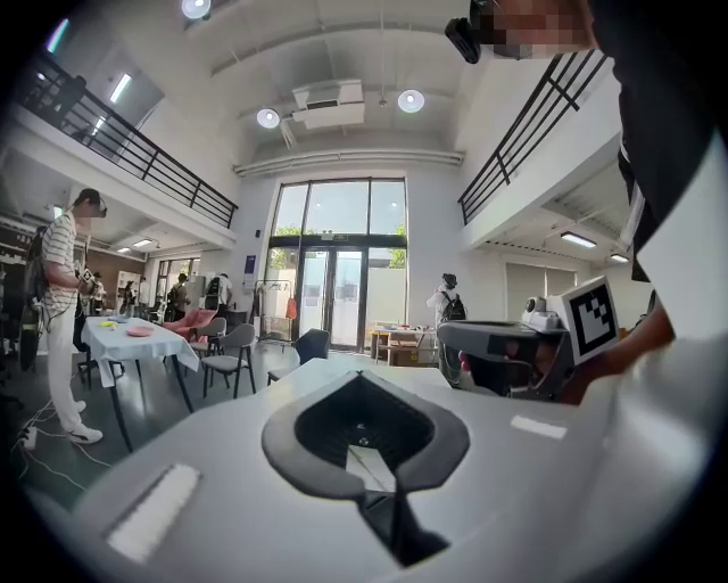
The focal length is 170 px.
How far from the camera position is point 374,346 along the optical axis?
11.665 feet

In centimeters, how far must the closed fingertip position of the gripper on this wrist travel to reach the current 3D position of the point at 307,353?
172.6

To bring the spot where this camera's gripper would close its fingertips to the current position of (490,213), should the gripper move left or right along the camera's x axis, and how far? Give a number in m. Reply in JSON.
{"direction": "right", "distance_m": 2.318}

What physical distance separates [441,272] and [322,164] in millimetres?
4296

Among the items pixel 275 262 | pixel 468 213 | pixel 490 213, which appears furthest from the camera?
pixel 275 262

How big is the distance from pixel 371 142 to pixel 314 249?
350.7cm

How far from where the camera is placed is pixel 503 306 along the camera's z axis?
3522mm

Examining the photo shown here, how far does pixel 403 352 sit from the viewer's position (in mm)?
2860

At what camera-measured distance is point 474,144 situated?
283.9 cm

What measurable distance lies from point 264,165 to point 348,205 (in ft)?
9.337

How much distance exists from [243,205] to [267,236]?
1366 millimetres

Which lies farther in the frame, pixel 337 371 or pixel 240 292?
pixel 240 292

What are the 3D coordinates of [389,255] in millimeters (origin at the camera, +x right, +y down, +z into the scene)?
(723, -806, 4094)

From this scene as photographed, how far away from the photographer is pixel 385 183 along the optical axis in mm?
4357

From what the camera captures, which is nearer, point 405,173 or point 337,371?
point 337,371

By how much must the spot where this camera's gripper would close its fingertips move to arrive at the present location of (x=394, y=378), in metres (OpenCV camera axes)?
(0.152, 0.365, 0.629)

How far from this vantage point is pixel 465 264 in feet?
12.175

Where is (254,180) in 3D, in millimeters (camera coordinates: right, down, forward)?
(-3264, -3357, 4318)

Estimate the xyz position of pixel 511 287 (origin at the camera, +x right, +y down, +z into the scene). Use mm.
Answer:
(3859, -31, 3552)

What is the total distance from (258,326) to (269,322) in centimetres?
27.7

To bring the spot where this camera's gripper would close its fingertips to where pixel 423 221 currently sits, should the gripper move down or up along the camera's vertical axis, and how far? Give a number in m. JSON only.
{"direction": "up", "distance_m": 1.697}

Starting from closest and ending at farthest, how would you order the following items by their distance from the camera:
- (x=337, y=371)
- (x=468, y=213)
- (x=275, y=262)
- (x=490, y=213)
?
1. (x=337, y=371)
2. (x=490, y=213)
3. (x=468, y=213)
4. (x=275, y=262)

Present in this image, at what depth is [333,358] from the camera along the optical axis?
11.299 ft

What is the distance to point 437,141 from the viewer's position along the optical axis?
3.880 meters

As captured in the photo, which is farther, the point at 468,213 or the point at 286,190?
the point at 286,190

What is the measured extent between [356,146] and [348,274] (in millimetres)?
3703

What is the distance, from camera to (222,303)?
332.1 centimetres
